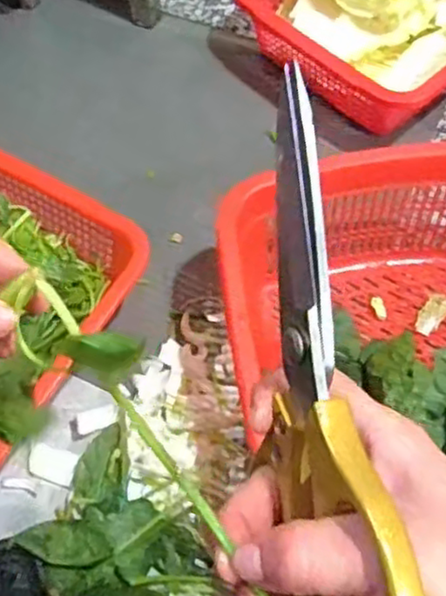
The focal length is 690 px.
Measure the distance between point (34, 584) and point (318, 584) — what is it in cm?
53.6

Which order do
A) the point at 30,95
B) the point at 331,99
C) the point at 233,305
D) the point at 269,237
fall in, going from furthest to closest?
the point at 30,95
the point at 331,99
the point at 269,237
the point at 233,305

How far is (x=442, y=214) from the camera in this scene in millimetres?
816

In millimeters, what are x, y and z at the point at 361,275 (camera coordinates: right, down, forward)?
(170, -29, 855)

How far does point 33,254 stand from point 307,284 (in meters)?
0.59

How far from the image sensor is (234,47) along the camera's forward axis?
3.476 ft

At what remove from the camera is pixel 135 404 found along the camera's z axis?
77.0 cm

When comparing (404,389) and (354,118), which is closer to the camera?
(404,389)

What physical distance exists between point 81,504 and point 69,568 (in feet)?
0.20

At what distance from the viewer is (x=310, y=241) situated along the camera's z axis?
23.2 centimetres

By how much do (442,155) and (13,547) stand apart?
0.60 meters

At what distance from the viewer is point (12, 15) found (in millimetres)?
1086

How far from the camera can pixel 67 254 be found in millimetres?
815

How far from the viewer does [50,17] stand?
3.606ft

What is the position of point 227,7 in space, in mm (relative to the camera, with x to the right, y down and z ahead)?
(8, -464, 1072)

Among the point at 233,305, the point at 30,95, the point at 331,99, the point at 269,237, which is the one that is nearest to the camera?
the point at 233,305

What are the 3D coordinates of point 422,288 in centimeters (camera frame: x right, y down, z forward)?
(24.5, -1.3, 86.0)

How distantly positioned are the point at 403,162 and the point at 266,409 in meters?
0.56

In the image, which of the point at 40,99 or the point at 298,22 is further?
the point at 40,99

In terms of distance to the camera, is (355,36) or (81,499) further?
(355,36)

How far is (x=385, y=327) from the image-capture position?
0.83 meters

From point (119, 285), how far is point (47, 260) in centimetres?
8.7

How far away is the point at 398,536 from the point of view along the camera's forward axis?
203 mm
